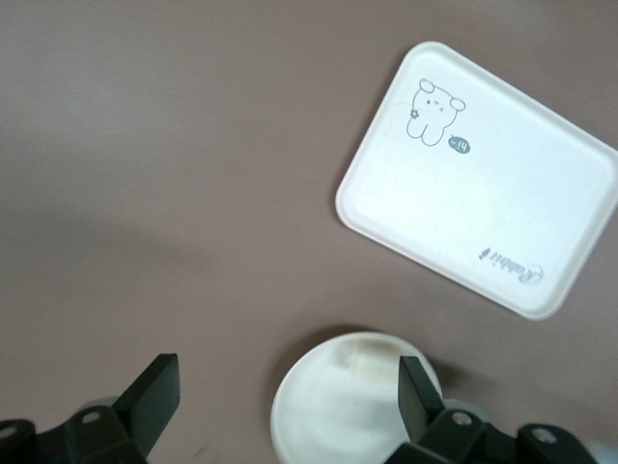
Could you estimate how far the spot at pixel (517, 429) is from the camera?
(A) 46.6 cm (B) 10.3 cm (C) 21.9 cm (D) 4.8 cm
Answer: (A)
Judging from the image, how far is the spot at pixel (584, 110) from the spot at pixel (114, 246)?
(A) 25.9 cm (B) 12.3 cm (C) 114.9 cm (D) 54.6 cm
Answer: (D)
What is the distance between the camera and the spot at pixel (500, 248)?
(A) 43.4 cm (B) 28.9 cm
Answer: (A)
